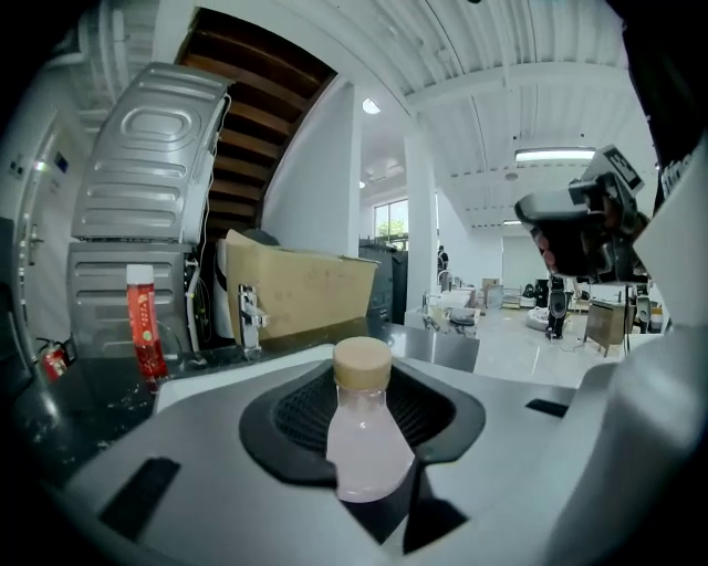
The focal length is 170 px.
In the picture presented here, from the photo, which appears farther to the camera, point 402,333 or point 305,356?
point 402,333

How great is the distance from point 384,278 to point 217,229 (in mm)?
2040

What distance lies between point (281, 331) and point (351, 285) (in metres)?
0.32

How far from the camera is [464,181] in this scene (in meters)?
2.49

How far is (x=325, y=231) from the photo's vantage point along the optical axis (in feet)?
3.60

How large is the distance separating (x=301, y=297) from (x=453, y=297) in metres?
1.87

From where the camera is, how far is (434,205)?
149.6 centimetres

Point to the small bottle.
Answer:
[363, 442]

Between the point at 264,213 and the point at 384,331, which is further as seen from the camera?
the point at 264,213

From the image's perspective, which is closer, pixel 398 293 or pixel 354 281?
pixel 354 281

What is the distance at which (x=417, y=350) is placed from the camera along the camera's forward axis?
1.382 feet

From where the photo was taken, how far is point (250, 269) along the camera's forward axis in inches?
17.53

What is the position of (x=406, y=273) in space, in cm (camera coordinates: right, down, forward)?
(55.4, -8.0, 175.3)

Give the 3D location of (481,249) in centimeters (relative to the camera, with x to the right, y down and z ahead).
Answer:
(422.0, -106.2, 474.3)

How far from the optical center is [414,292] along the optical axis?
60.96 inches

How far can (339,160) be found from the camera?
101.7 centimetres

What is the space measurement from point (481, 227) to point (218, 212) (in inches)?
265.41

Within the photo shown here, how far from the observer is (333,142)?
1.05 metres
